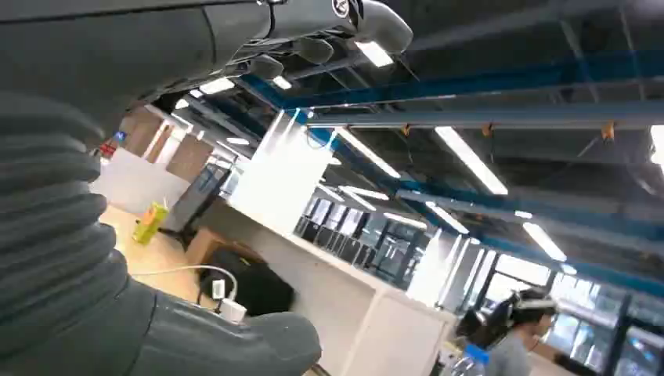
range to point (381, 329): 21.3 in
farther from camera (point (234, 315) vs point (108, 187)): point (108, 187)
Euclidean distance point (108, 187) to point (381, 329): 52.4 in
